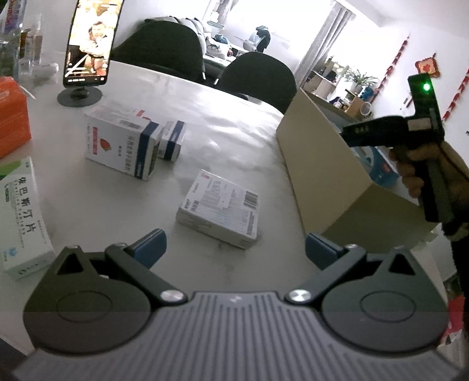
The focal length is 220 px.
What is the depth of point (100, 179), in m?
0.199
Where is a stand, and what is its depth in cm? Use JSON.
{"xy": [72, 97], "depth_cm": 26.8}
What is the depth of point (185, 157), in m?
0.282
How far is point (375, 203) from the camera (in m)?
0.198
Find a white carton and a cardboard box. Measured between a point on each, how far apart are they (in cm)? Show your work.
White carton: at (217, 208), depth: about 21.2 cm
Cardboard box: at (341, 204), depth: about 21.7 cm
Offset in the image plane: about 13.2 cm
Depth offset = 21.7 - 21.2 = 0.5 cm
Total distance = sqrt(offset in the image plane^2 + depth offset^2) = sqrt(13.2^2 + 0.5^2) = 13.2 cm
